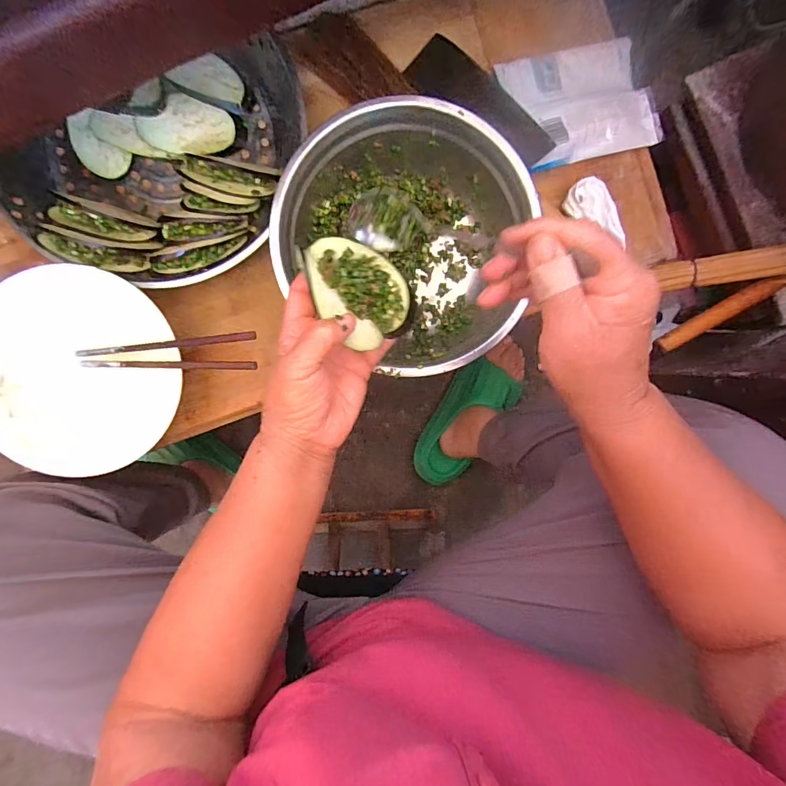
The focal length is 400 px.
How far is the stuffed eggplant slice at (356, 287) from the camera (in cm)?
31.7
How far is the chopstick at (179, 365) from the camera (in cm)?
37.8
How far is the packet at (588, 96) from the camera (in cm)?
44.7
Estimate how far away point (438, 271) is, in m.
0.37
